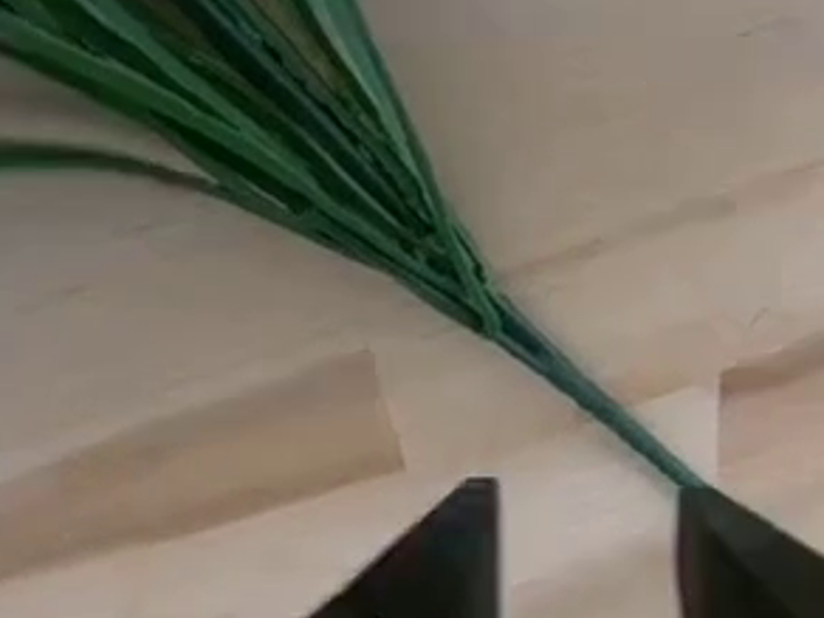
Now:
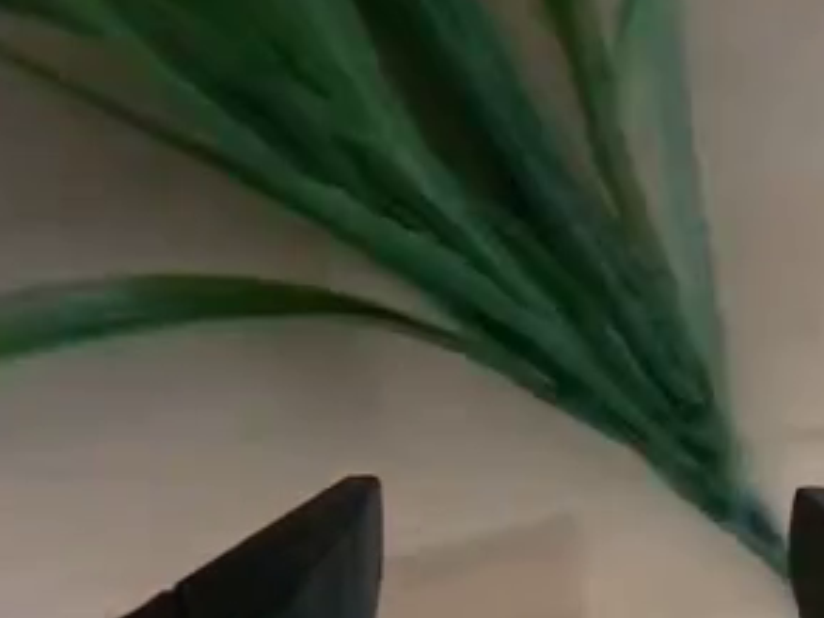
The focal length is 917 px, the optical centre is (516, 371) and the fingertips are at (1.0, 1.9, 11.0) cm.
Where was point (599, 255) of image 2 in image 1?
[283, 75]
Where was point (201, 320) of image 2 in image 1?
out of view
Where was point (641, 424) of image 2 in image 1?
[384, 245]
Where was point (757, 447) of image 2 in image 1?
[501, 268]
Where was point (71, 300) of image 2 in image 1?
out of view
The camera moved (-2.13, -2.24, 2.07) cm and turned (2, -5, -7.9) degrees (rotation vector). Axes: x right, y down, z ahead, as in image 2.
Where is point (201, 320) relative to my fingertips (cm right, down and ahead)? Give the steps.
Match in image 1: out of view, so can't triangulate
Estimated depth ≈ 10.0 cm
Right of the camera = (x - centre x) · depth / focal length = (201 - 516) · 10.0 / 917 = -3.4 cm
Down from the camera = (y - centre y) · depth / focal length = (320 - 371) · 10.0 / 917 = -0.6 cm
Offset = (right, down, depth) - fingertips = (-3.4, -0.6, 10.0) - (1.0, 1.9, 11.0) = (-4.4, -2.5, -1.0) cm
Between the fingers? no
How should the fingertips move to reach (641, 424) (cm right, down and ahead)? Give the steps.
Match in image 1: (384, 245)
Lens distortion: small
Without the rotation = (384, 245) rotated by (-2, 5, 7.9) degrees = (481, 267)
Parallax in x = 481 - 641 = -160 px
Pixels from centre = 481 - 516 = -35 px
Depth = (focal length · move right - pixels from centre · move ahead) / parallax = (917 · (-2.13) - (-35) · 2.07) / (-160) = (-1953.21 - (-72.45)) / (-160) = -1880.76 / (-160) = 11.8 cm
Right of the camera = (x - centre x) · depth / focal length = (641 - 516) · 11.8 / 917 = 1.6 cm
Down from the camera = (y - centre y) · depth / focal length = (424 - 371) · 11.8 / 917 = 0.7 cm
Offset = (right, down, depth) - fingertips = (1.6, 0.7, 11.8) - (1.0, 1.9, 11.0) = (0.6, -1.2, 0.8) cm
Between the fingers? maybe
